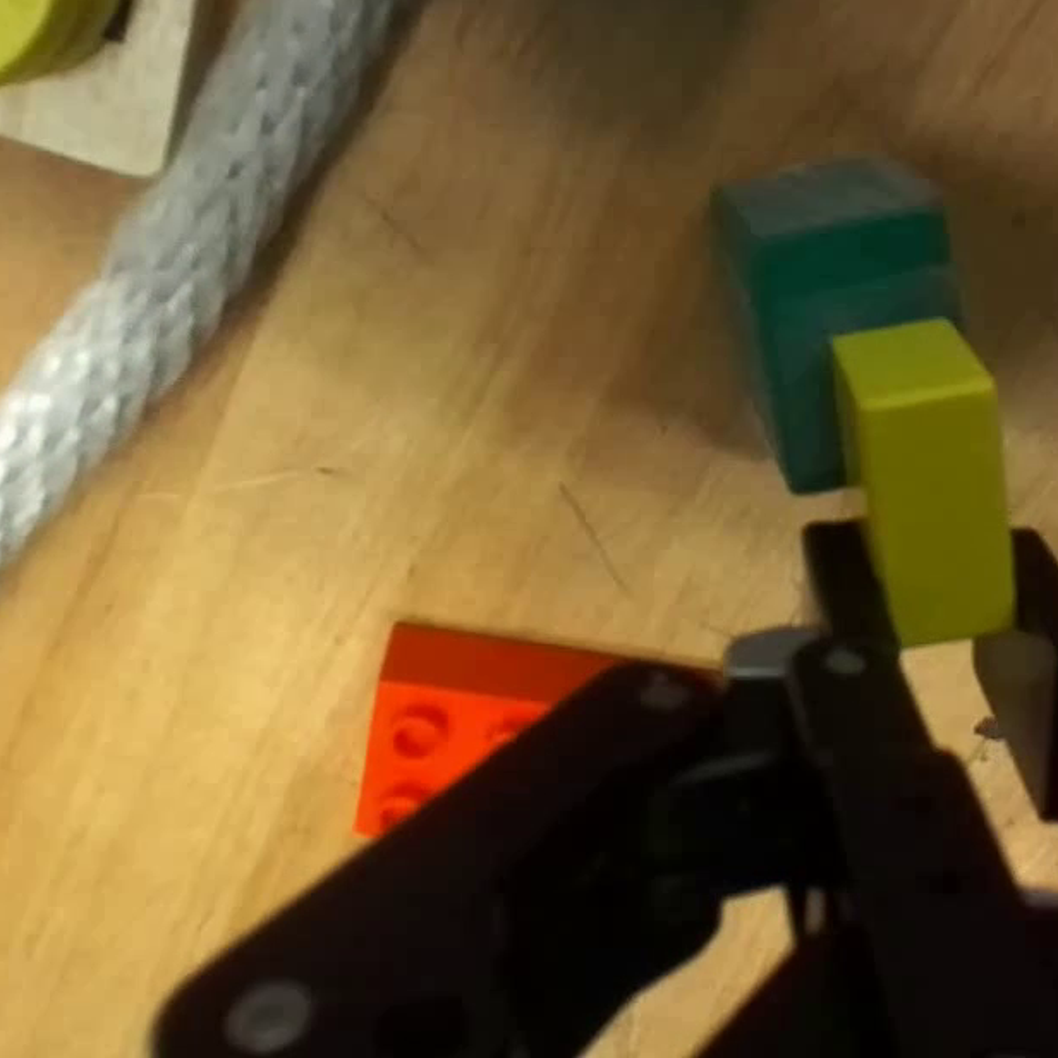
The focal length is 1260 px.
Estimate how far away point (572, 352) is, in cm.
20.6
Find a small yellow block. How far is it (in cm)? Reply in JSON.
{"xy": [921, 407], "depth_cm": 14.7}
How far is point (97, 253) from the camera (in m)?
0.194
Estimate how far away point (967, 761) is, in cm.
24.5
